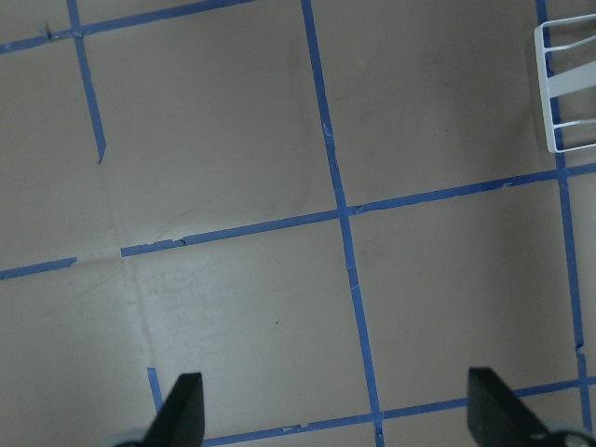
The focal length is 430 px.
Looking through the camera, point <345, 153> is about 18.4 inches away.
The z-distance from the camera to point <268, 258> is 19.0 inches.
The camera sees point <521, 182> at a depth of 18.4 inches.
The picture puts point <424, 54> at a depth of 17.9 inches.
The distance of point <268, 258> from point <424, 54> is about 10.8 inches.
As the crow flies, point <345, 153> to point <92, 385> is 15.6 inches.
